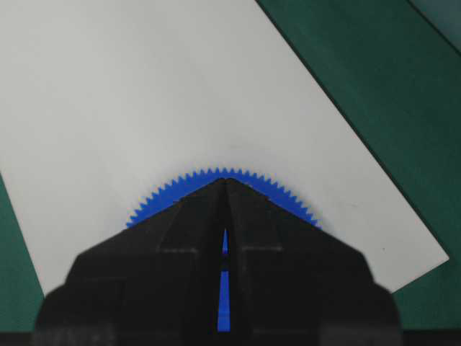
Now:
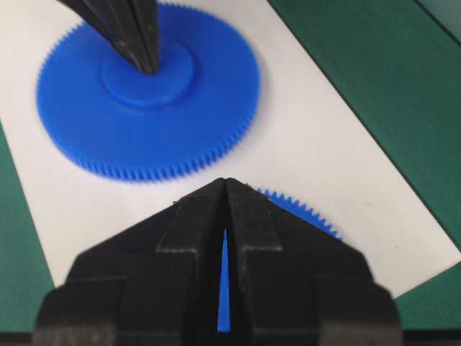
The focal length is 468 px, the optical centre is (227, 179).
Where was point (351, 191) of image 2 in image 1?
[339, 192]
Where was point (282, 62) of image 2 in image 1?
[269, 60]
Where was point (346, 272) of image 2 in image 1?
on the gripper
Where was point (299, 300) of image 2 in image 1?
on the gripper
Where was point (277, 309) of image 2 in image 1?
on the gripper
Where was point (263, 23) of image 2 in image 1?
[250, 20]
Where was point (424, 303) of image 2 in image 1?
[412, 303]
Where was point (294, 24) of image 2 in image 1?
[281, 21]
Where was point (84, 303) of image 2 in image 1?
on the gripper
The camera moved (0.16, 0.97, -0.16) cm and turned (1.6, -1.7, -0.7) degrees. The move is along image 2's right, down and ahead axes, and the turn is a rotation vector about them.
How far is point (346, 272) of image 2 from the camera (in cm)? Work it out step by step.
Same point in image 1: it moves with the camera, so can't triangulate
Depth by eye ≈ 8.0 cm
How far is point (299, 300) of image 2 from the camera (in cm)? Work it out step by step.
Same point in image 1: it moves with the camera, so can't triangulate
Depth by eye ≈ 7.3 cm
